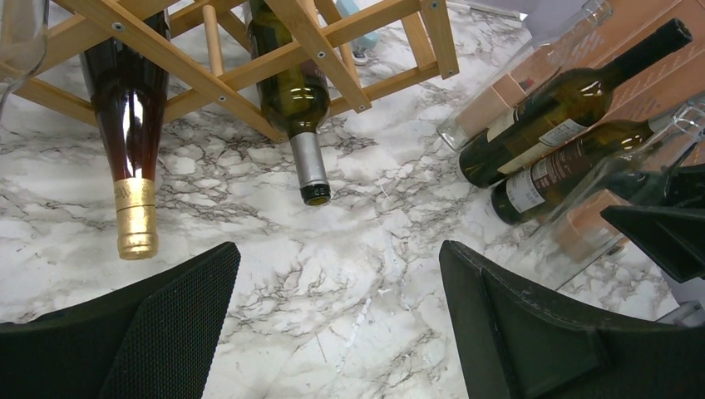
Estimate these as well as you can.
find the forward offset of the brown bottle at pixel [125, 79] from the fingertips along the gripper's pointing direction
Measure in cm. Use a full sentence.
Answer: Ignoring sideways offset, the brown bottle at pixel [125, 79] is ahead of the fingertips along the gripper's axis by 19.3 cm.
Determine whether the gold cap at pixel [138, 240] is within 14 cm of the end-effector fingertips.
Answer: No.
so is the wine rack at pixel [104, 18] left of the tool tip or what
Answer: Yes.
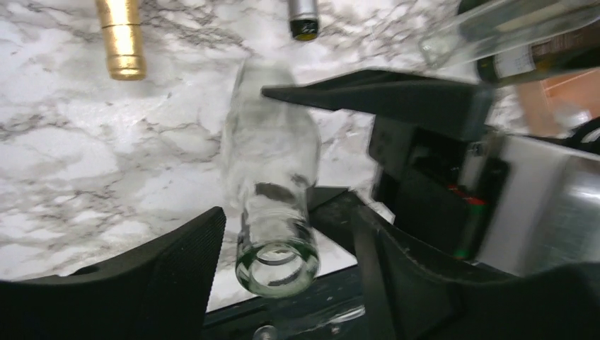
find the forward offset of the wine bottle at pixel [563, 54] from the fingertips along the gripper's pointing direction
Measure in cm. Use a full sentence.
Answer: Ignoring sideways offset, the wine bottle at pixel [563, 54] is ahead of the fingertips along the gripper's axis by 26.5 cm.
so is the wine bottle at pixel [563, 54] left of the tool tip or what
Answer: No.
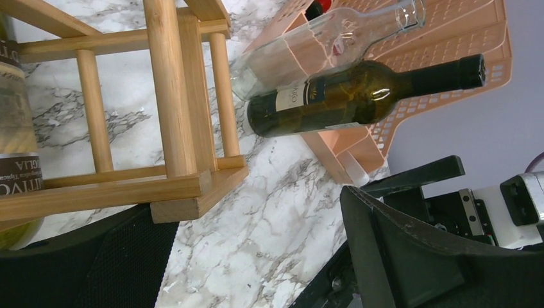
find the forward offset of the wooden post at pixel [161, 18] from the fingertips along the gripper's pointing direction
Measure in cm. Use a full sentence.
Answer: Ignoring sideways offset, the wooden post at pixel [161, 18] is ahead of the fingertips along the gripper's axis by 3.0 cm.
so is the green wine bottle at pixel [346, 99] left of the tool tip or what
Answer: No.
